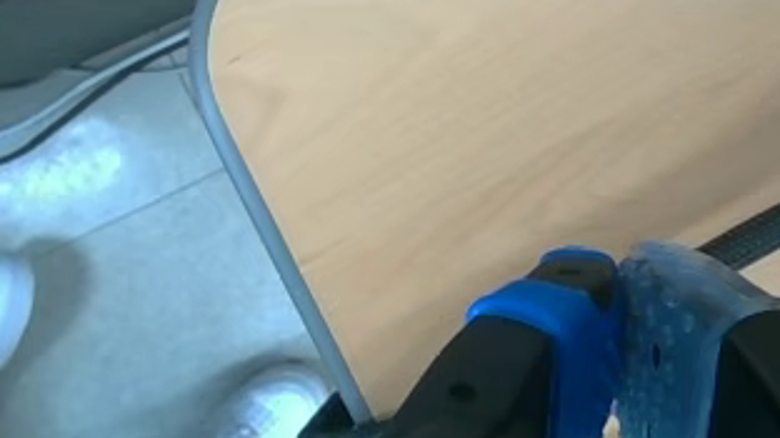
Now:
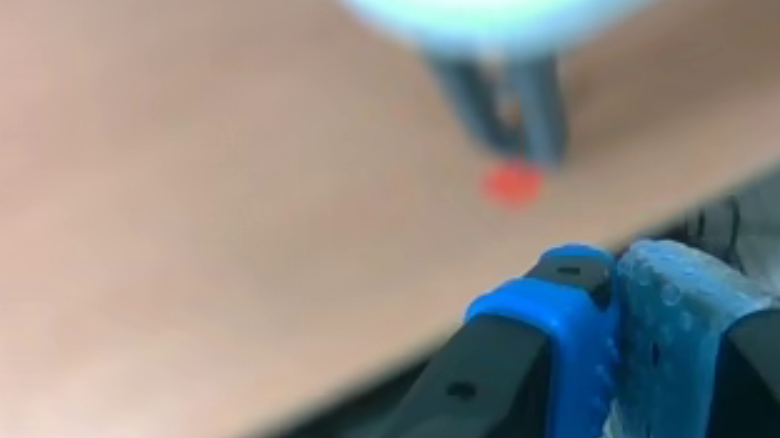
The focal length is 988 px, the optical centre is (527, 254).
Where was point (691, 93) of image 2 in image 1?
out of view
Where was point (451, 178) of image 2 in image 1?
out of view
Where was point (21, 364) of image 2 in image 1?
out of view
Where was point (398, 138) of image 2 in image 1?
out of view
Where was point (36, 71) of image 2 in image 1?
out of view
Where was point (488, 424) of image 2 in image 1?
on the gripper
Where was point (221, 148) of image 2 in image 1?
out of view
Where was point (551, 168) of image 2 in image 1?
out of view
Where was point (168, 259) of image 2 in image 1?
out of view
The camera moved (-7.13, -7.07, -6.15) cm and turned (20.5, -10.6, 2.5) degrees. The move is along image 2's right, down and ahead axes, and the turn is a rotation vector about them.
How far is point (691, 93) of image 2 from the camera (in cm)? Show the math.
In image 1: out of view, so can't triangulate
Estimated depth ≈ 45.9 cm
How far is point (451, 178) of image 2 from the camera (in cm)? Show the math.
In image 1: out of view, so can't triangulate
Estimated depth ≈ 46.3 cm
